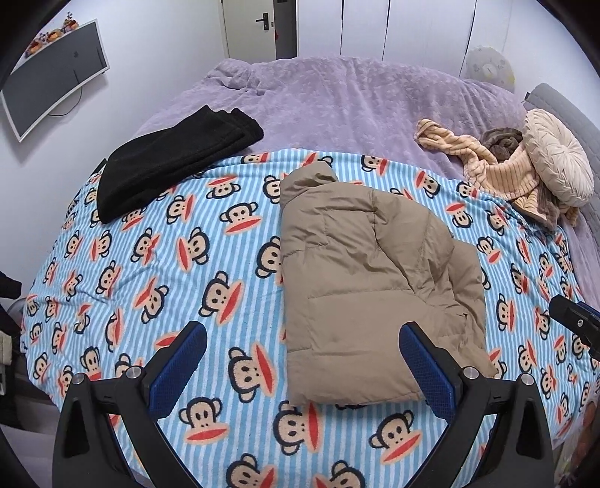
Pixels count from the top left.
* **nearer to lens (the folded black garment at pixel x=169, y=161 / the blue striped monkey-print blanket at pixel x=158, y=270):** the blue striped monkey-print blanket
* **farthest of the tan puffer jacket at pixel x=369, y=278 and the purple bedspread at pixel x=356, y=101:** the purple bedspread
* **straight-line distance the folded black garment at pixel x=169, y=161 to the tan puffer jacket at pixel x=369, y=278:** 51.8 centimetres
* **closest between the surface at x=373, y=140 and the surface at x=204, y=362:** the surface at x=204, y=362
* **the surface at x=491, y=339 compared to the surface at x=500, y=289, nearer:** the surface at x=491, y=339
